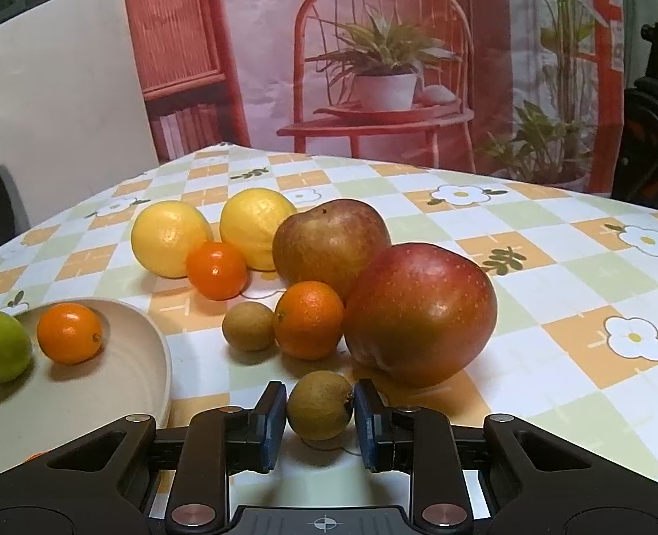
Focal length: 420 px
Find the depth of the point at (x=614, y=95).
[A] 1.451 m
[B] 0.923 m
[B]
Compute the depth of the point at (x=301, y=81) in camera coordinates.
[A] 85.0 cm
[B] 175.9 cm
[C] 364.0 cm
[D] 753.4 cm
[A]
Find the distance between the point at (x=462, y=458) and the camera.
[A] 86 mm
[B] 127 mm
[A]
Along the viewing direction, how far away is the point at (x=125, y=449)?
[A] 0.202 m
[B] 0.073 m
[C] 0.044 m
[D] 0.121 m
[B]
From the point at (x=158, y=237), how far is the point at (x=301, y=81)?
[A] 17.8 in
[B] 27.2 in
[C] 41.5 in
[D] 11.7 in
[B]
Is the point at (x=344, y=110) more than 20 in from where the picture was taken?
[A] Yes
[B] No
[A]
